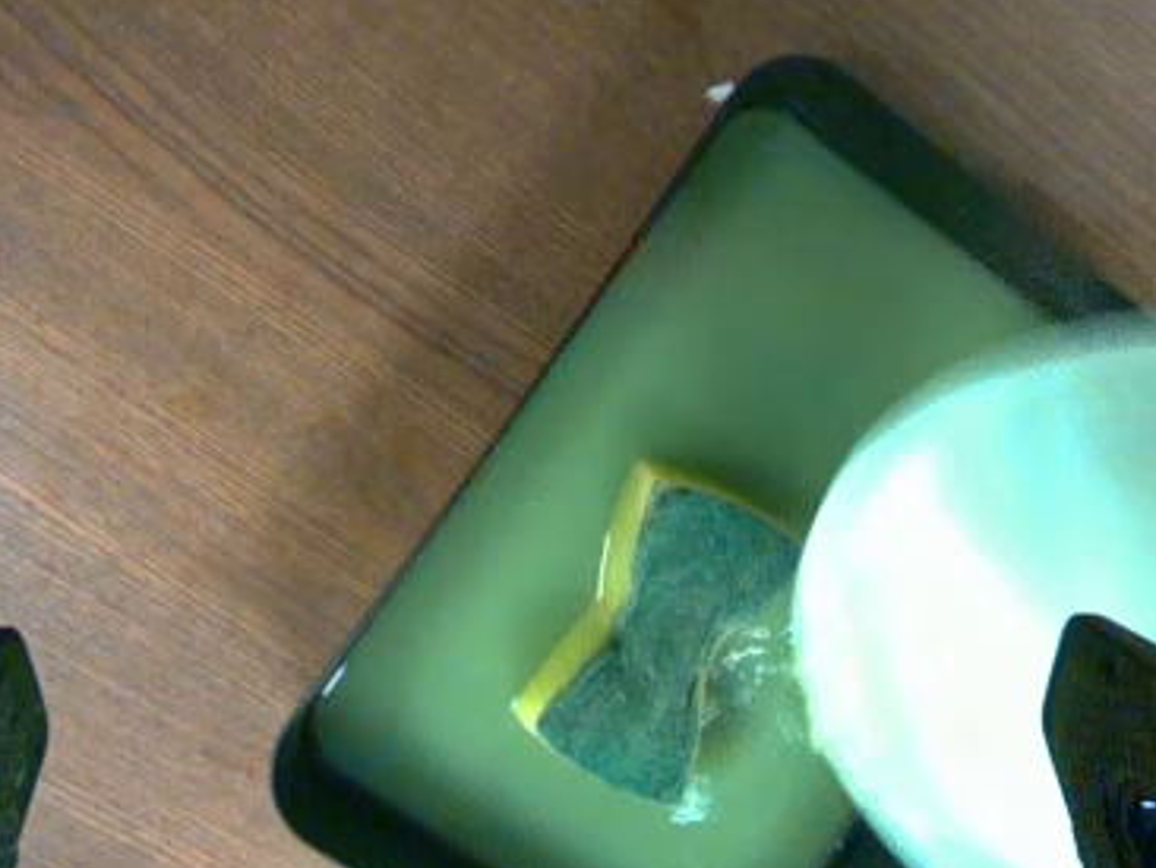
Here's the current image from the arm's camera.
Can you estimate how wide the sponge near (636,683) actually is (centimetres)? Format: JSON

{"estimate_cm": 5.8}

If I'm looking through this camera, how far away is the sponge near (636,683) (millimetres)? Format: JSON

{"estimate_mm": 315}

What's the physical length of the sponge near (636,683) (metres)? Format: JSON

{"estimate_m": 0.093}

